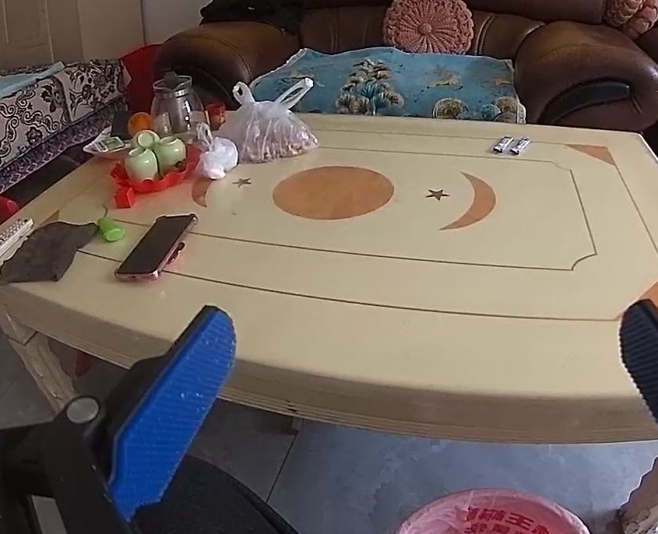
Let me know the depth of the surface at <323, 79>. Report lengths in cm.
156.8cm.
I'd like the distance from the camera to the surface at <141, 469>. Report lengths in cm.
8.5cm.
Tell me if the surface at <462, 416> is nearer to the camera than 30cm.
No.
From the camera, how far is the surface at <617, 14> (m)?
1.515m.
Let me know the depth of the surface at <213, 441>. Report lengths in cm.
96.8cm.
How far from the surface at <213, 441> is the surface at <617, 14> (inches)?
81.9in.
